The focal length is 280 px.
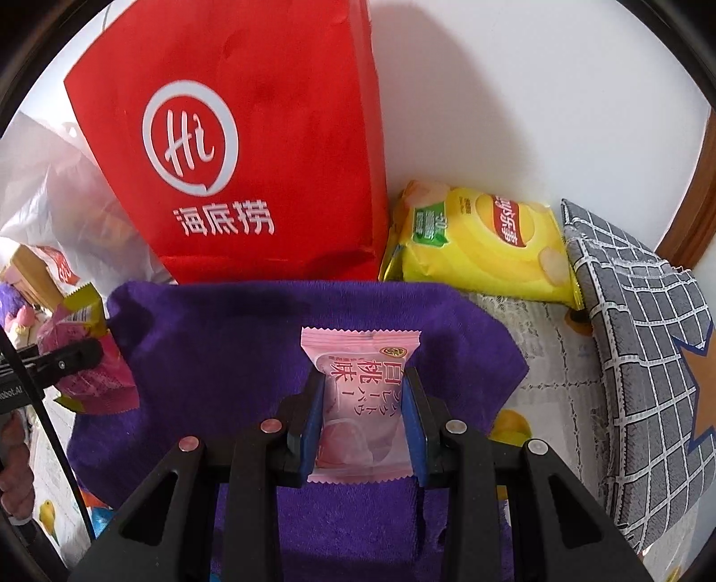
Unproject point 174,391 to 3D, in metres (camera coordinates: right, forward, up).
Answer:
(-0.161, 0.186, -0.074)

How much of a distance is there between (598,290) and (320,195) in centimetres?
20.9

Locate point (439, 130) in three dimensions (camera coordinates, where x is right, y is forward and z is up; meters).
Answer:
(0.070, 0.214, 0.162)

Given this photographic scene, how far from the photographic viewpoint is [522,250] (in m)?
0.202

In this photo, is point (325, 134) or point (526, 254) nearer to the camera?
point (325, 134)

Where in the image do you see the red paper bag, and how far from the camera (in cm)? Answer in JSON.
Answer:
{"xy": [251, 148], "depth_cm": 12.6}

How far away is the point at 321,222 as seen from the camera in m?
0.164

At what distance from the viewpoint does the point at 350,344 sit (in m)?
0.130

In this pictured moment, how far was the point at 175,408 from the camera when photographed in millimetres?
177

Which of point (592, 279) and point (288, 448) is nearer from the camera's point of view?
point (288, 448)

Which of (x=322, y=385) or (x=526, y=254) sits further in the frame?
(x=526, y=254)

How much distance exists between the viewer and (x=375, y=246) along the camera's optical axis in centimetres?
18.5

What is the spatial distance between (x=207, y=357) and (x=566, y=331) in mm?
308

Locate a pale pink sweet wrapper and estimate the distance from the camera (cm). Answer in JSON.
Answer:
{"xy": [360, 403], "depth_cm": 11.0}

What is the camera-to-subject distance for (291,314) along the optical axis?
211 millimetres

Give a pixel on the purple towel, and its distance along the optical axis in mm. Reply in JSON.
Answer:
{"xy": [233, 340], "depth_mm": 210}

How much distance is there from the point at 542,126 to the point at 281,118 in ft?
0.788

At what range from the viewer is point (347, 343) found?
13.0cm

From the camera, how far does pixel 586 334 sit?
187mm

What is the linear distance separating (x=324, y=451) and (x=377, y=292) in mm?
119
